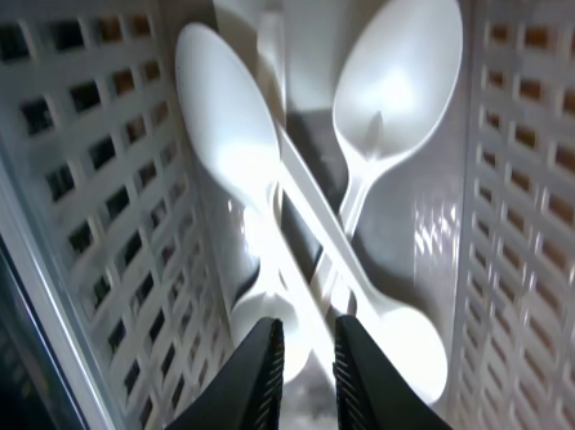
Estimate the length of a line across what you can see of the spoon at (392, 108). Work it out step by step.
Real span ≈ 3.7 cm
Endpoints: (338, 87), (436, 126)
Span in pixels = √((436 − 338)² + (126 − 87)²) = 105 px
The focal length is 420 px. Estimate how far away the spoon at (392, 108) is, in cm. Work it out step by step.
Depth = focal length × real span / span in pixels = 420 × 3.7 / 105 = 14.8 cm
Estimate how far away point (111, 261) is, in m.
0.101
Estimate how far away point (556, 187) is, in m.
0.106
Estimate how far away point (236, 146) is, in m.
0.144
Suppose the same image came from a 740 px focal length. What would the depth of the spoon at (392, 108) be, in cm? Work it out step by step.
Depth = focal length × real span / span in pixels = 740 × 3.7 / 105 = 26.1 cm
